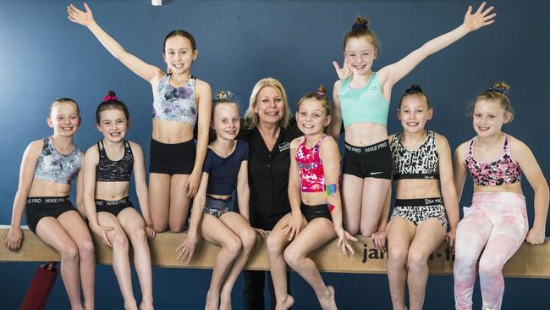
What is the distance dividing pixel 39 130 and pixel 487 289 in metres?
3.85

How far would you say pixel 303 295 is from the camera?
5715mm

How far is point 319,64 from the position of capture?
17.7ft

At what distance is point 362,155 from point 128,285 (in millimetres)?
1560

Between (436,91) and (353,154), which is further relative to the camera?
(436,91)

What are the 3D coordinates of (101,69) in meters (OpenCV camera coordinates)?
(-1.45, -0.71, 5.59)

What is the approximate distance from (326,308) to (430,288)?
200 centimetres

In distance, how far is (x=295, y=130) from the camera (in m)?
4.27

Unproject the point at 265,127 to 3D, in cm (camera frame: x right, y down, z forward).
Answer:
(-6, -18, 428)

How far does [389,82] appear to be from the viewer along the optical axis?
3986 millimetres

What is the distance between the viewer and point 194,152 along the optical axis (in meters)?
4.20

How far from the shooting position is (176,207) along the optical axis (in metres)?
4.12

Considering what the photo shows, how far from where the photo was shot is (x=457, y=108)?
5363 millimetres

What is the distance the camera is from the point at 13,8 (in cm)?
555

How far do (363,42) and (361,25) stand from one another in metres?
0.12

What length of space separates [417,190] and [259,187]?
3.22 feet

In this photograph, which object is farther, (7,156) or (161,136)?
(7,156)

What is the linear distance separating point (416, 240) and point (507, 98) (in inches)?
39.3

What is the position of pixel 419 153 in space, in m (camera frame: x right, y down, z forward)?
(0.85, -0.01, 3.94)

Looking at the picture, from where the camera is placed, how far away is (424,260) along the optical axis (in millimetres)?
3598
